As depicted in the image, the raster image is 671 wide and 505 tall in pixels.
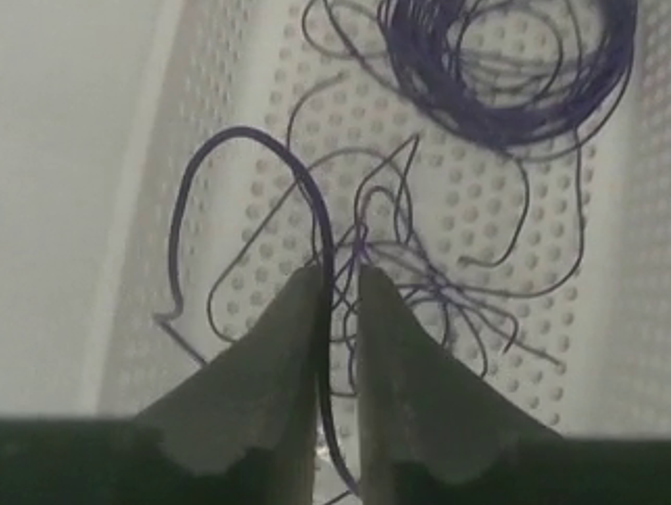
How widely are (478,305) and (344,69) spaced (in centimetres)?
13.6

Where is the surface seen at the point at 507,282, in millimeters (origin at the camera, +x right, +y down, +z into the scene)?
(84, 14, 396)

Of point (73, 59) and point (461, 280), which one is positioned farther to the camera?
point (73, 59)

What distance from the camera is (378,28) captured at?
1.356ft

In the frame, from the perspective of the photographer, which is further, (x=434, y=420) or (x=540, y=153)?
(x=540, y=153)

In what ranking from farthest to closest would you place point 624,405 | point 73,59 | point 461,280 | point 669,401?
1. point 73,59
2. point 461,280
3. point 624,405
4. point 669,401

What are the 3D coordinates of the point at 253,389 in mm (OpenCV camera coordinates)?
(-9, 15, 93)

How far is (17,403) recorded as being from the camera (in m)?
0.40

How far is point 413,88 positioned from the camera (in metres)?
0.40

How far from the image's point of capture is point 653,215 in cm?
37.0

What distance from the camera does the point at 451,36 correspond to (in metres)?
0.41

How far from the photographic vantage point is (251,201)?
1.330 feet

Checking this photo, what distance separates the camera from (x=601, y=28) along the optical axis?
0.41 m

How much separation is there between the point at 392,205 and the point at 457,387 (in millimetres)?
313

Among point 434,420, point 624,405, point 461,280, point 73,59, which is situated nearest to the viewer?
point 434,420

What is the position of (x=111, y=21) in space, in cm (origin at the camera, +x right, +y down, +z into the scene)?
(-11.9, -12.2, 42.5)

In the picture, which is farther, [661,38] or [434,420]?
[661,38]

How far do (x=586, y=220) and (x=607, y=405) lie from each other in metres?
0.09

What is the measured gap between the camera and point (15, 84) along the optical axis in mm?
423

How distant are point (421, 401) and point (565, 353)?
32.1cm

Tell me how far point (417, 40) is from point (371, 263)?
0.377 feet

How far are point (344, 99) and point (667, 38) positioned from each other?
159mm

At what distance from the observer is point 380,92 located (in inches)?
16.16
